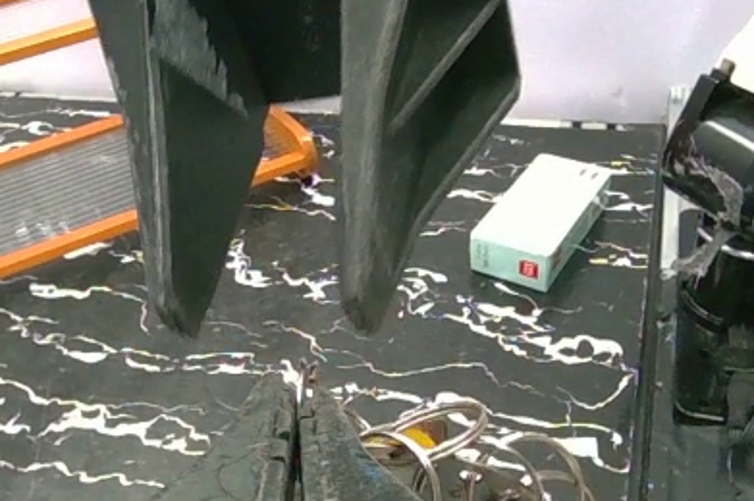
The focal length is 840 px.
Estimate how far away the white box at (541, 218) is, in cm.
58.5
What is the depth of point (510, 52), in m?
0.189
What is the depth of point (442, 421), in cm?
47.2
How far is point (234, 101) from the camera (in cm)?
19.4
